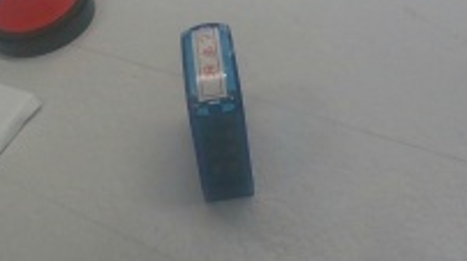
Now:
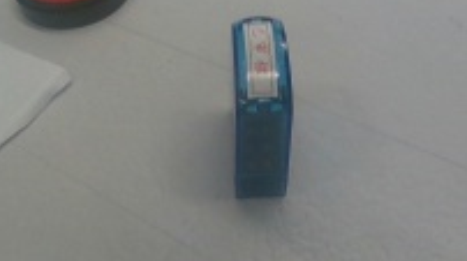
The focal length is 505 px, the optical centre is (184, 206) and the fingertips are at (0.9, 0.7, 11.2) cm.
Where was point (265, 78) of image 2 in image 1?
[213, 80]
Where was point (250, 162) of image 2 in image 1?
[215, 165]
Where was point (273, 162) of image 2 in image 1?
[238, 163]
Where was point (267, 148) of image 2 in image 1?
[230, 151]
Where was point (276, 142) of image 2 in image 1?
[236, 142]
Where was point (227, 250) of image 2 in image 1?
[200, 253]
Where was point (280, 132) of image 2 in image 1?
[237, 132]
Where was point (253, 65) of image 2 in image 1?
[201, 70]
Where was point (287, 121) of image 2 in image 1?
[241, 120]
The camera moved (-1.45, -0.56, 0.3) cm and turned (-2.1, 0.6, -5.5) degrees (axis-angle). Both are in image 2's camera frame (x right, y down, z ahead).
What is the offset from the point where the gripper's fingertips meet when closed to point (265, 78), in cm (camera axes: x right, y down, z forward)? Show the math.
In image 1: (213, 80)
Lens distortion: small
With the camera's turn undone = (213, 80) rotated by (2.1, -0.6, 5.5) degrees = (221, 63)
Shift in x = 221 - 265 = -44 px
Pixels from centre = 221 - 184 = 37 px
Depth = (focal length * move right - pixels from centre * move ahead) / shift = (505 * (-1.45) - 37 * 0.3) / (-44) = (-732.25 - 11.1) / (-44) = -743.35 / (-44) = 16.9 cm
Right of the camera = (x - centre x) * depth / focal length = (265 - 184) * 16.9 / 505 = 2.7 cm
Down from the camera = (y - centre y) * depth / focal length = (78 - 206) * 16.9 / 505 = -4.3 cm
Offset = (right, down, depth) - fingertips = (2.7, -4.3, 16.9) - (0.9, 0.7, 11.2) = (1.8, -5.0, 5.7) cm
If I closed now, would that point be between the fingertips? no
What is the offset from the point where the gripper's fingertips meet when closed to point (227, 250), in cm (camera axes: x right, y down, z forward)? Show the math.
In image 1: (200, 253)
Lens distortion: small
With the camera's turn undone = (200, 253) rotated by (2.1, -0.6, 5.5) degrees = (191, 235)
Shift in x = 191 - 227 = -36 px
Pixels from centre = 191 - 184 = 7 px
Depth = (focal length * move right - pixels from centre * move ahead) / shift = (505 * (-1.45) - 7 * 0.3) / (-36) = (-732.25 - 2.1) / (-36) = -734.35 / (-36) = 20.4 cm
Right of the camera = (x - centre x) * depth / focal length = (227 - 184) * 20.4 / 505 = 1.7 cm
Down from the camera = (y - centre y) * depth / focal length = (250 - 206) * 20.4 / 505 = 1.8 cm
Offset = (right, down, depth) - fingertips = (1.7, 1.8, 20.4) - (0.9, 0.7, 11.2) = (0.8, 1.1, 9.2) cm
If I closed now, would that point be between the fingertips? no
